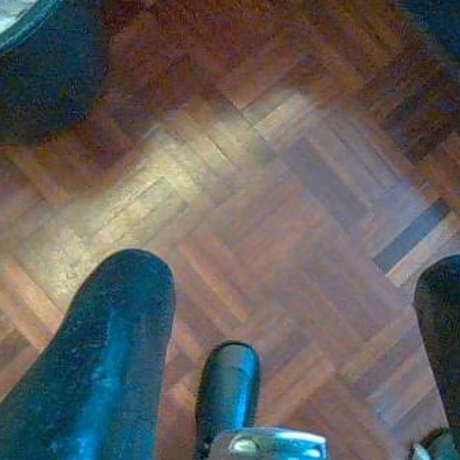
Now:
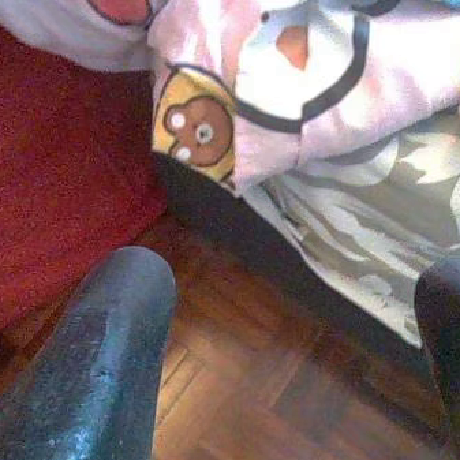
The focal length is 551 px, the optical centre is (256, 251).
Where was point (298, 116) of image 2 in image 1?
out of view
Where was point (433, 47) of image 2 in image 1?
out of view
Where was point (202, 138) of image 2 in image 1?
out of view
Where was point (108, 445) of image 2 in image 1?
on the gripper
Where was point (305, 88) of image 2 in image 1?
out of view
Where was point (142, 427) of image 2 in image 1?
on the gripper
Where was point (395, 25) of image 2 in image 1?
out of view
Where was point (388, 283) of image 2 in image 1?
out of view
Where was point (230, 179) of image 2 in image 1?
out of view
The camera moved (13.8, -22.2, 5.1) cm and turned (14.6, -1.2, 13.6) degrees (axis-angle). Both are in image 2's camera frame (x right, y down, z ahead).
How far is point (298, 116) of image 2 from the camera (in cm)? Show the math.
In image 1: out of view, so can't triangulate
Depth ~ 32.6 cm
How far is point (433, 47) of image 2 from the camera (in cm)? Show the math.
In image 1: out of view, so can't triangulate
Depth ~ 30.2 cm
